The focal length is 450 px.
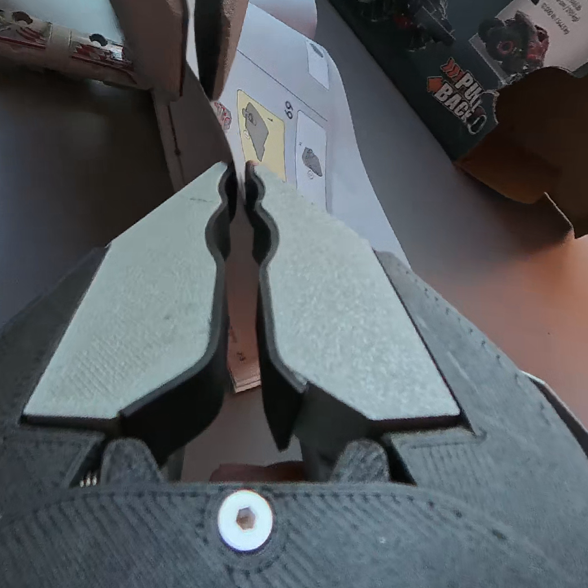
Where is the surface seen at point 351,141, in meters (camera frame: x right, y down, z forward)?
(0.033, -0.095, 0.267)

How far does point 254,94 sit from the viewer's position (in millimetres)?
218

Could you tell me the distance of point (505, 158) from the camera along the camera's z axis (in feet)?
1.143

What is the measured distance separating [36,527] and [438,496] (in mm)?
45

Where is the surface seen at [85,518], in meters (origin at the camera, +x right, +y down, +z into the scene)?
(-0.024, 0.023, 0.053)

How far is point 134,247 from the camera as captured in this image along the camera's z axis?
3.64 inches

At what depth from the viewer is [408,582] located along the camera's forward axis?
0.175 ft

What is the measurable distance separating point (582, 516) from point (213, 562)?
4.4cm

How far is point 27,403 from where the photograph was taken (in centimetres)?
6.6

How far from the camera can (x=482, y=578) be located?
2.15 inches

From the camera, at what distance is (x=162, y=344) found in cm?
7.6

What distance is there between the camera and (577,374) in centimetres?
31.4

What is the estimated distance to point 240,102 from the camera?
0.208 metres

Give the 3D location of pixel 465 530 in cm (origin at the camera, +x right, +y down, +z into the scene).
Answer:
(1.8, 2.4, 5.8)
